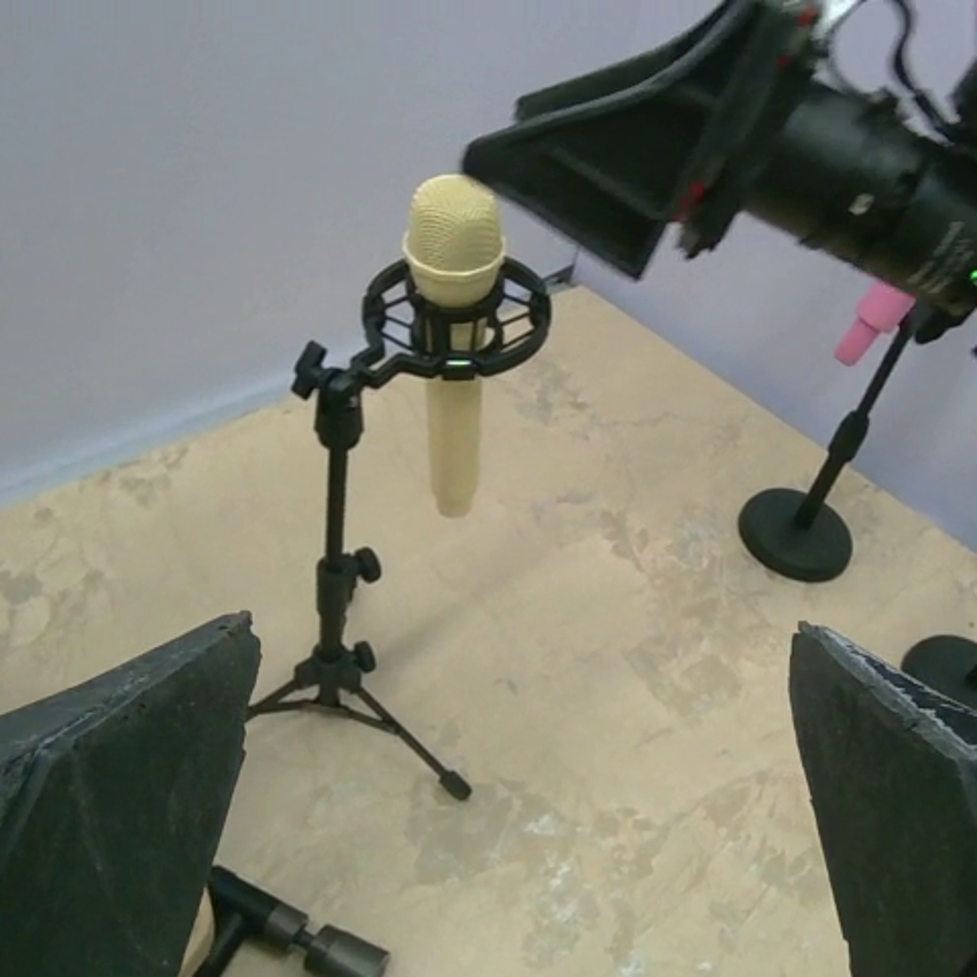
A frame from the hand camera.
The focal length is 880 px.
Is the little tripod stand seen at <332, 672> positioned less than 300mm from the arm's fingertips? nope
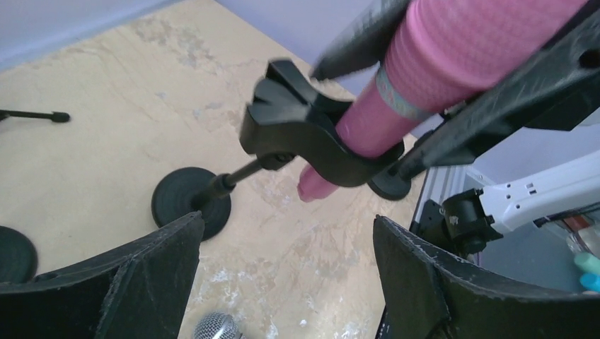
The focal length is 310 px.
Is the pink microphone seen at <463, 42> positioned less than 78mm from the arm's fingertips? nope
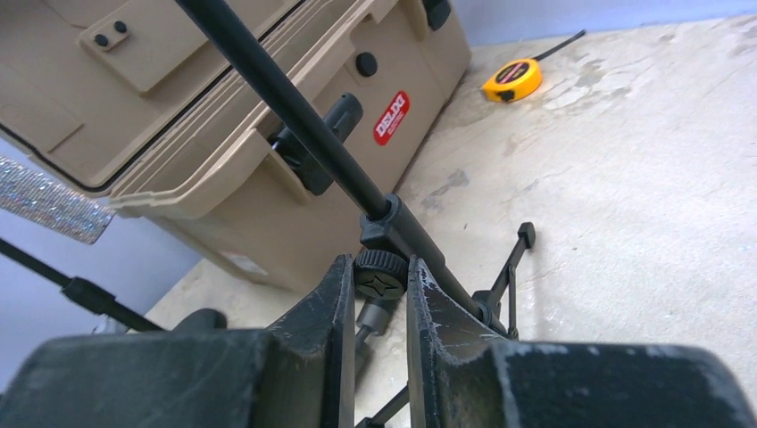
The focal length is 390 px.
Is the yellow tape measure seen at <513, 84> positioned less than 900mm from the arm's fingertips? yep
